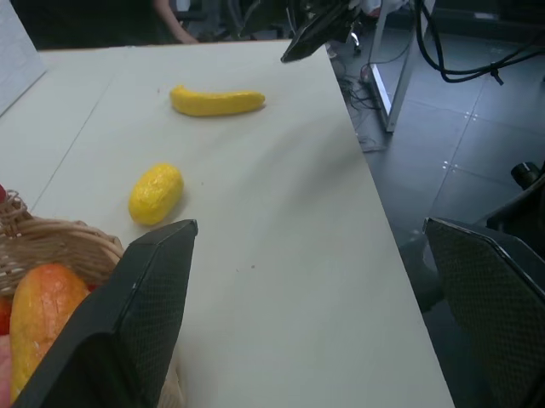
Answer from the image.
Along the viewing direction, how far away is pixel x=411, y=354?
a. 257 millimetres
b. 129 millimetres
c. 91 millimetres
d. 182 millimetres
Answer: a.
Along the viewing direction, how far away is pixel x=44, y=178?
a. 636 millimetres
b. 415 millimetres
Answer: b.
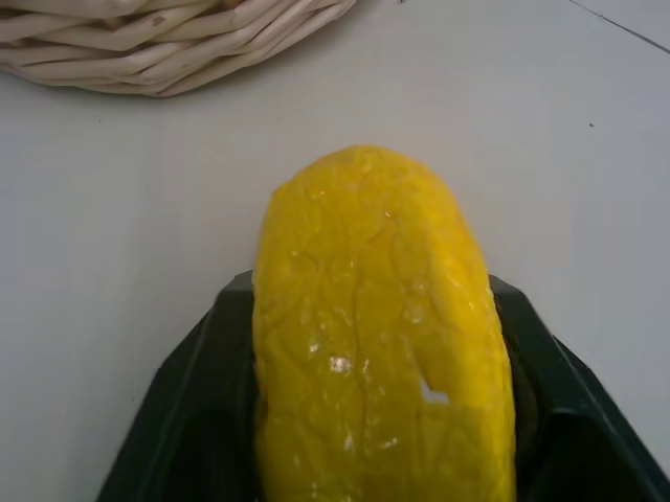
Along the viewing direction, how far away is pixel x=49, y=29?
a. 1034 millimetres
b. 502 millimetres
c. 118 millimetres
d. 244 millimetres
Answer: c.
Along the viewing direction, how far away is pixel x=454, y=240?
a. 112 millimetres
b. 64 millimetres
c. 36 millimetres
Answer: b.
